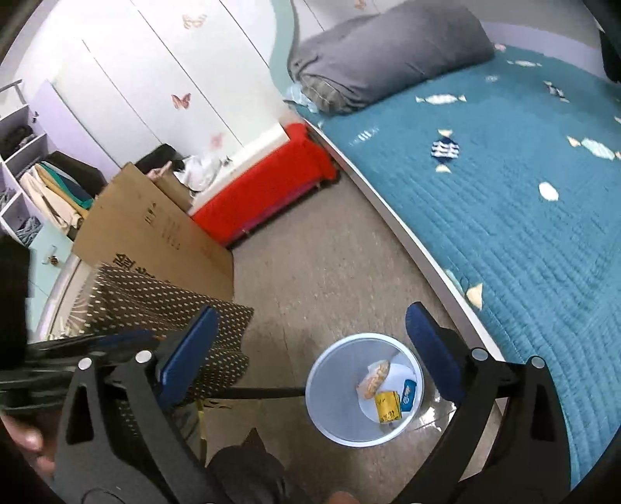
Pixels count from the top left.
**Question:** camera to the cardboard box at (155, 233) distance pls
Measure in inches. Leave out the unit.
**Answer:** 33.9

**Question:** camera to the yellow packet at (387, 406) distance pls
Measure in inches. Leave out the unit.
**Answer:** 19.7

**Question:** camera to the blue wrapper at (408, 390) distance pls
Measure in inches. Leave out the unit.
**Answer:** 19.9

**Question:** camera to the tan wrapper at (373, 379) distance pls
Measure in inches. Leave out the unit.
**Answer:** 22.4

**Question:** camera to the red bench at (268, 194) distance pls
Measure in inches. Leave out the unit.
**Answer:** 48.1

